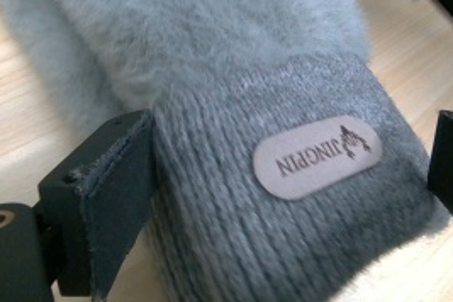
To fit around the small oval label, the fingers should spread sixteen millimetres.
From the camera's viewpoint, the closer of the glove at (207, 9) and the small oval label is the small oval label.
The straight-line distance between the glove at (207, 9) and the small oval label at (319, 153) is fifty-nine millimetres.
